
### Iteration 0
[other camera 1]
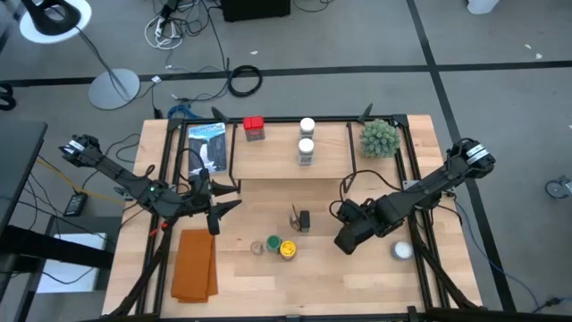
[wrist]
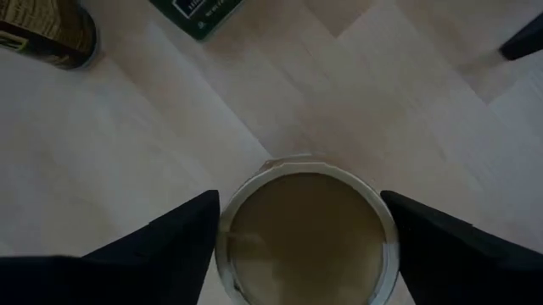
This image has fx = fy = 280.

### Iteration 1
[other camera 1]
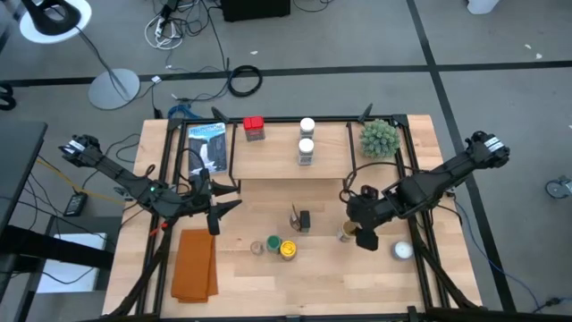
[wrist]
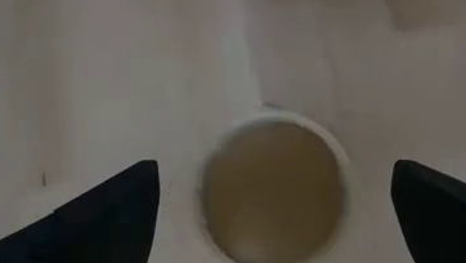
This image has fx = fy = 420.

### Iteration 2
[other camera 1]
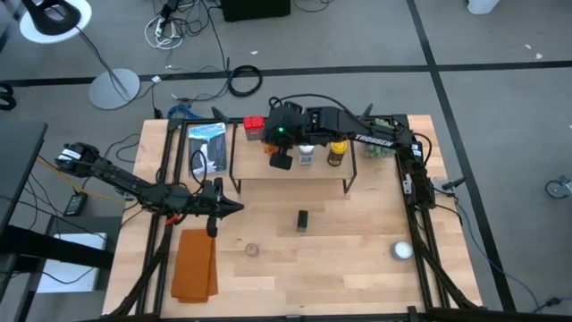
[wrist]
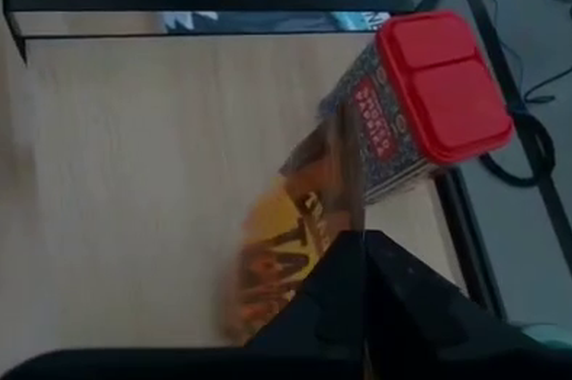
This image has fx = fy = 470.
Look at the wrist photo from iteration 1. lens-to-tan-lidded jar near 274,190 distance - 14 centimeters.
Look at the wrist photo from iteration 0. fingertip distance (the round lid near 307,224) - 2 centimeters.
